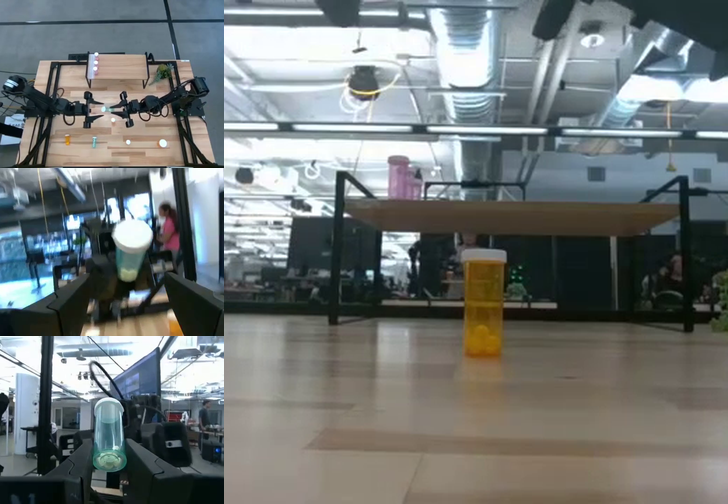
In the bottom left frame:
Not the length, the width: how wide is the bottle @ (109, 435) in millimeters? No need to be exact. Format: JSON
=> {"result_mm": 21}
